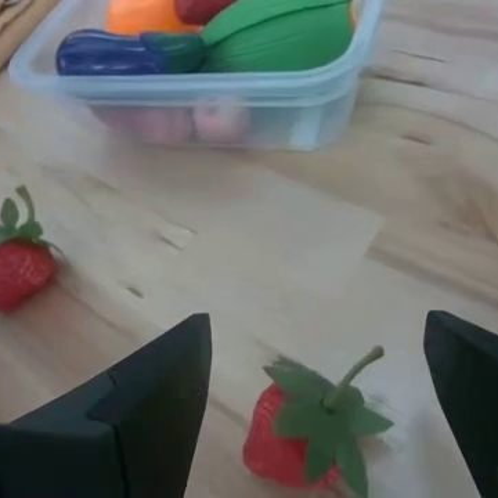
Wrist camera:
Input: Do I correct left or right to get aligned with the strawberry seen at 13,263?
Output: left
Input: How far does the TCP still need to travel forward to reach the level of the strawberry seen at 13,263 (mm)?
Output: roughly 77 mm
